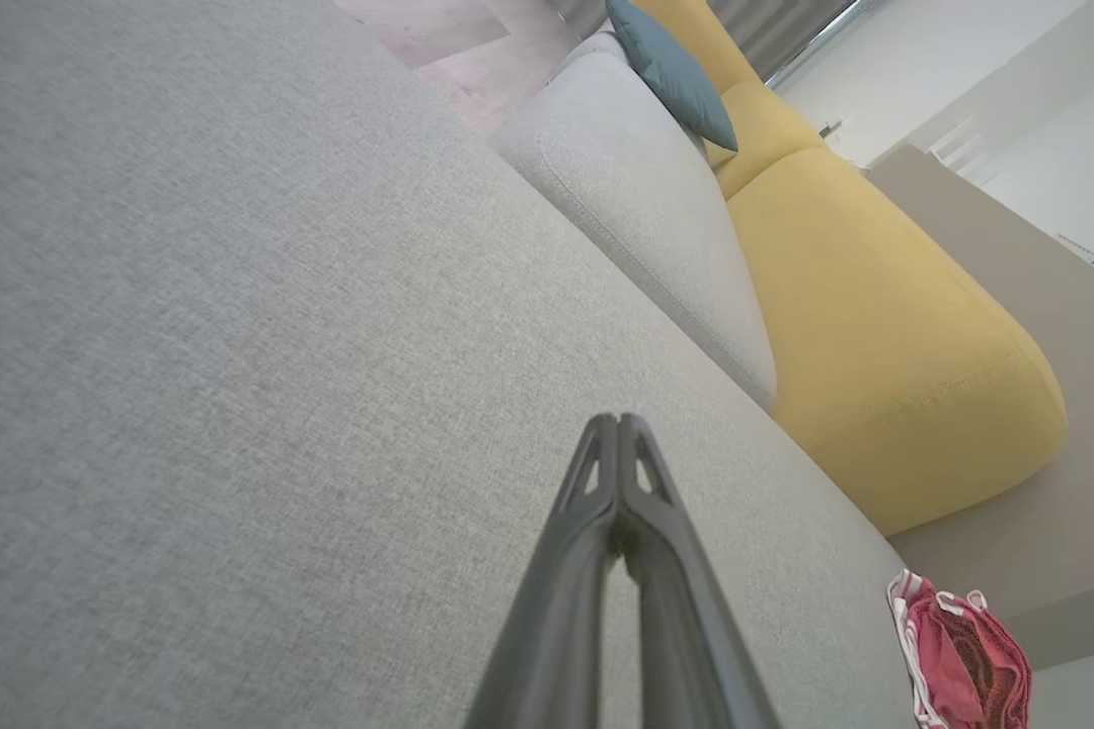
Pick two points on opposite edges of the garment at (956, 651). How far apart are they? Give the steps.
Actual size ~ 9.2 cm
Endpoints: (906, 663), (1012, 638)
Size in the image = sqrt((1012 - 906)**2 + (663 - 638)**2) = 109 px
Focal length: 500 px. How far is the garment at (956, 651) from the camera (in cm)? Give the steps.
Depth = focal length * actual size / size in the image = 500 * 9.2 / 109 = 42.2 cm
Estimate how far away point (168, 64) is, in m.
0.197
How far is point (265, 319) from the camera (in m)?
0.170
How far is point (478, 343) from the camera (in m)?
0.241
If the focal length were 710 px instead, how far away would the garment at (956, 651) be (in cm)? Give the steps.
Depth = focal length * actual size / size in the image = 710 * 9.2 / 109 = 59.9 cm
